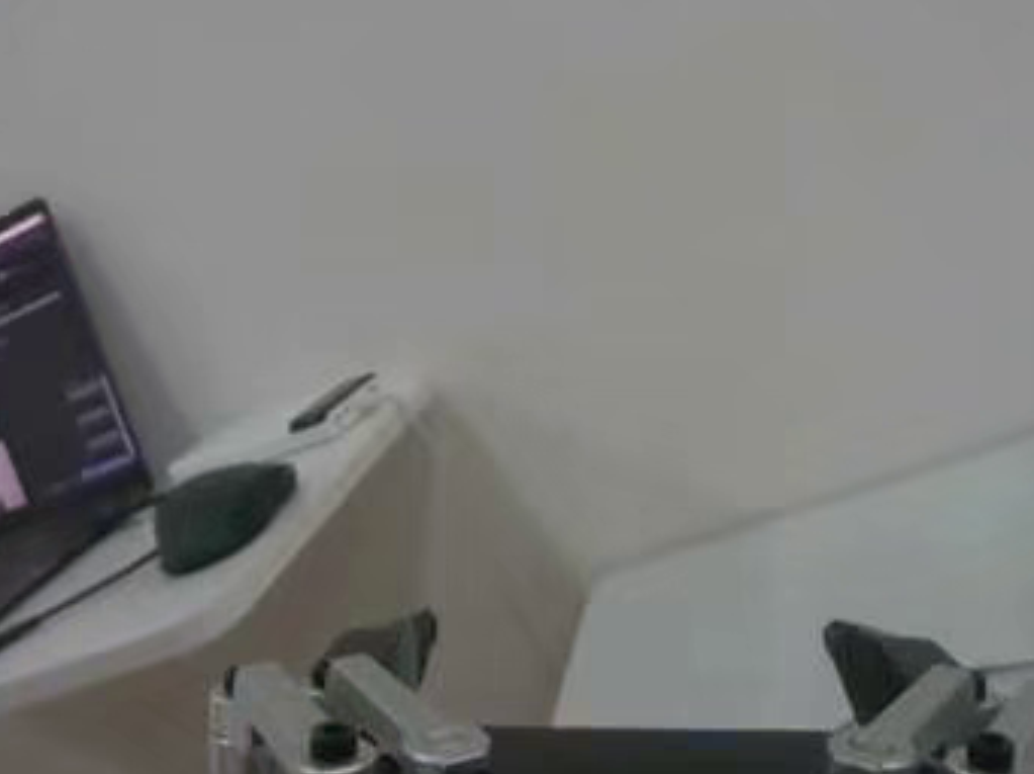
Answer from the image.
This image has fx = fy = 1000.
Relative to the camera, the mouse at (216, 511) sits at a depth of 56.1 cm.
